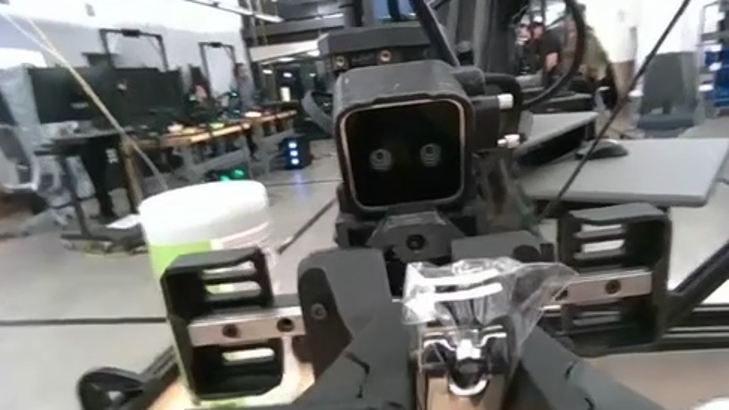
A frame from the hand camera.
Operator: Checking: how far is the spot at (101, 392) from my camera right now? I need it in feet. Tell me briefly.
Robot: The depth is 1.6 feet.
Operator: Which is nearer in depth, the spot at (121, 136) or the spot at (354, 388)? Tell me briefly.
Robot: That would be the spot at (354, 388).
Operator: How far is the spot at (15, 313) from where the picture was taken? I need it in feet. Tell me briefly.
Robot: Maybe 10.4 feet.
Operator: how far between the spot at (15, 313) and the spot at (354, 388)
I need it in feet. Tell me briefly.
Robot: Around 12.6 feet.
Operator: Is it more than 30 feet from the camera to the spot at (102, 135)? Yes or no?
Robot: No.
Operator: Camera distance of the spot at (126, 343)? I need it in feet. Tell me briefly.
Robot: It's roughly 8.4 feet from the lens.
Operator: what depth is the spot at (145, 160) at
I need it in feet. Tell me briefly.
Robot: Close to 14.8 feet.
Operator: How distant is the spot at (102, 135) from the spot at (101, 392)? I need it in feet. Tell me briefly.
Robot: Estimated: 14.2 feet.
